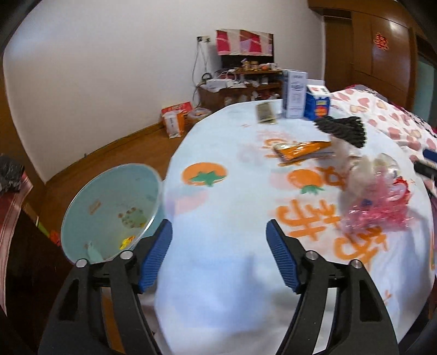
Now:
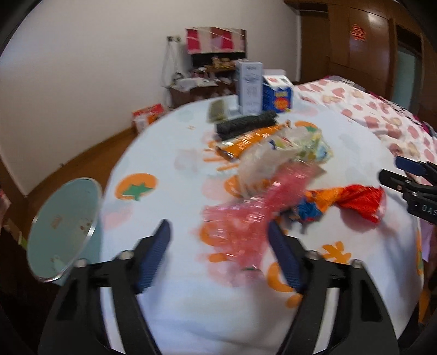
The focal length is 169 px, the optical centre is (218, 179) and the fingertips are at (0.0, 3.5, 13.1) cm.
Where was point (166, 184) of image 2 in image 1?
[235, 173]
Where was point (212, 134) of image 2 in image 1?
[265, 133]
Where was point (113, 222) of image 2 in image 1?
[187, 205]
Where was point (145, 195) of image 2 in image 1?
[217, 182]
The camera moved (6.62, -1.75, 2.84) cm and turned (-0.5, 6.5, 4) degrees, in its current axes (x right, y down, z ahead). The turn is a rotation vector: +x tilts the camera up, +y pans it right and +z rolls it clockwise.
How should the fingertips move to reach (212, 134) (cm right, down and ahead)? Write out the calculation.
In image 1: (265, 133)
Lens distortion: too large to triangulate
Depth by eye ≈ 31.5 cm
Right of the camera ≈ -1.3 cm
Down from the camera ≈ -8.6 cm
Offset = (right, down, depth) − fingertips = (-1.3, -8.6, 31.5) − (0.0, 3.5, 13.1) = (-1.3, -12.1, 18.4) cm
Would closing now pinch that exact spot? no
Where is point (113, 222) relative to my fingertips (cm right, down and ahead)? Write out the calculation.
In image 1: (187, 205)
Lens distortion: too large to triangulate
Depth by eye ≈ 16.8 cm
Right of the camera ≈ -12.5 cm
Down from the camera ≈ 5.1 cm
Offset = (right, down, depth) − fingertips = (-12.5, 5.1, 16.8) − (0.0, 3.5, 13.1) = (-12.5, 1.6, 3.7) cm
Would closing now pinch that exact spot? no
